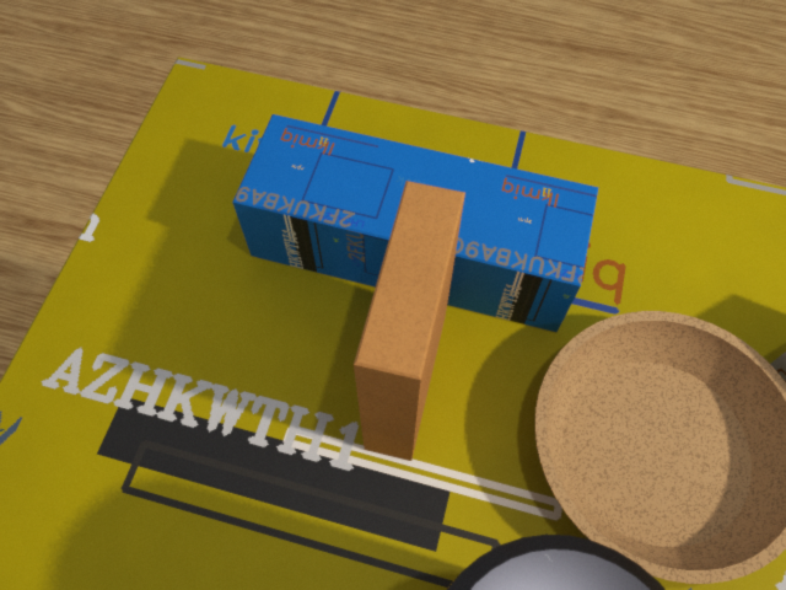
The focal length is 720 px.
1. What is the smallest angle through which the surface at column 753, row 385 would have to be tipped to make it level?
64 deg
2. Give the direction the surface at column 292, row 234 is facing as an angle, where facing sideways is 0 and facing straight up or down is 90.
0 deg
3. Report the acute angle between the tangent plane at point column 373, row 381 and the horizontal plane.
90 deg
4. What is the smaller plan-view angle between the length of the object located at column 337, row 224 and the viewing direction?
75 deg
